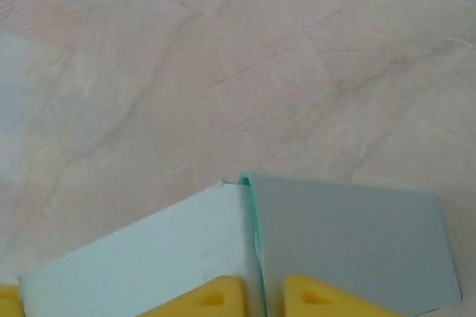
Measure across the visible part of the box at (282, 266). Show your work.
True size ≈ 17.7 cm
Edges: (20, 285), (452, 255)
Apparent size = √((452 - 20)² + (285 - 255)²) = 433 px
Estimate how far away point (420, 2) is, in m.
0.179
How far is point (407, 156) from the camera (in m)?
0.175
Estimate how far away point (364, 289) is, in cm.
11.2
